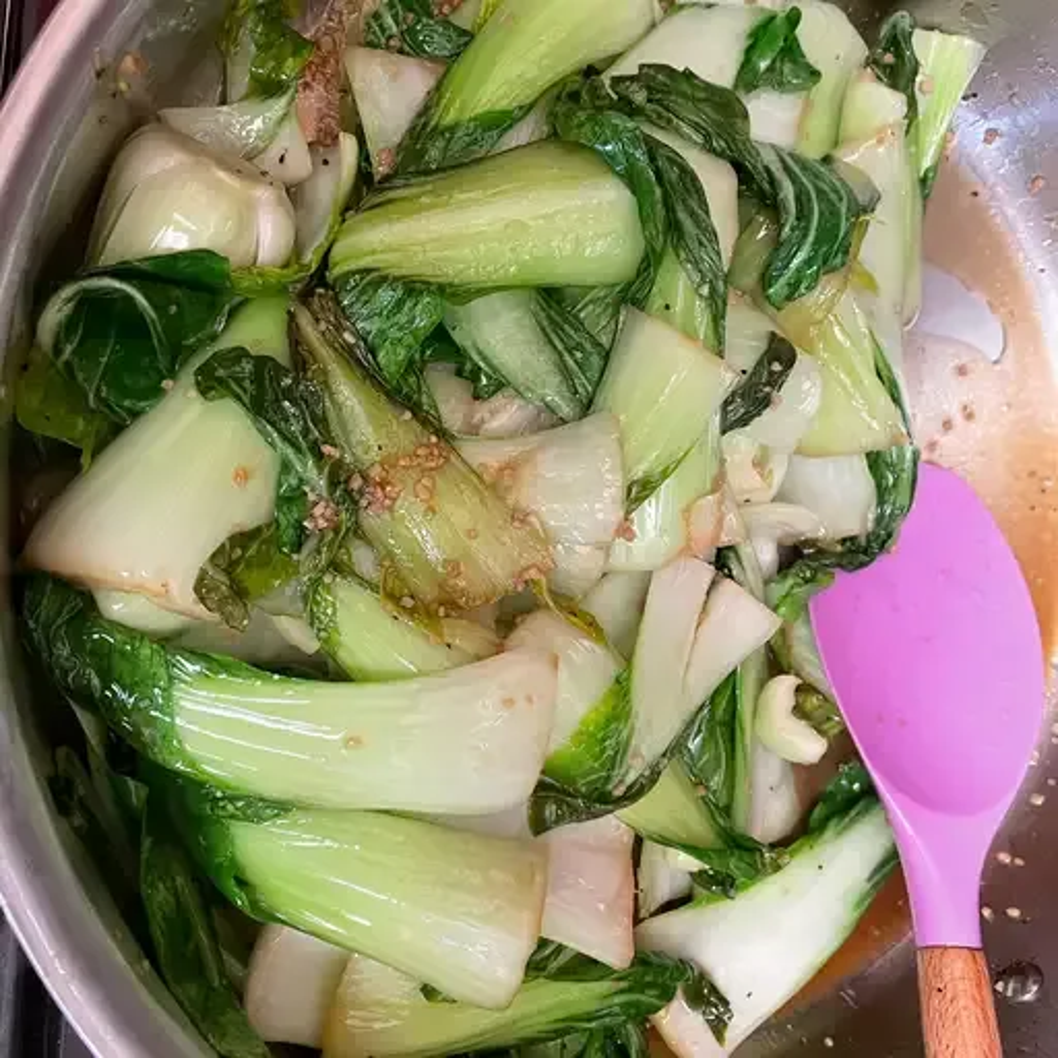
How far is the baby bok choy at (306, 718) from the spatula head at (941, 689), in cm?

Roughly 16.7 centimeters.

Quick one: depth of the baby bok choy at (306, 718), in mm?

Around 339 millimeters.

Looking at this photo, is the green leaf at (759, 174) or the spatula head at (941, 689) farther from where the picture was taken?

The spatula head is the farther one.

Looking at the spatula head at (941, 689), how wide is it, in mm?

Maybe 47 millimeters.

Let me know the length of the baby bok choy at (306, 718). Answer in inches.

It comes to about 3.7 inches.

